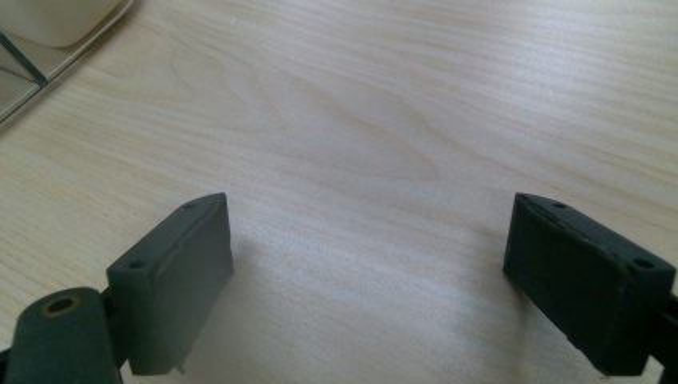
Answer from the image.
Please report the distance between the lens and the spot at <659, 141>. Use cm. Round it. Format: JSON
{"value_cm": 14}

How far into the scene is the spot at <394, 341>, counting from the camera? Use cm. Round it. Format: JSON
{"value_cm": 11}

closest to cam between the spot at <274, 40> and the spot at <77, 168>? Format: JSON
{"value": "spot at <77, 168>"}

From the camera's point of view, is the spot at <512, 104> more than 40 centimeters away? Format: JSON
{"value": false}

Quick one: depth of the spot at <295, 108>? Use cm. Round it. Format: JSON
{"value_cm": 16}

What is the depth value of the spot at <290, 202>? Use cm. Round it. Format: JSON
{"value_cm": 14}

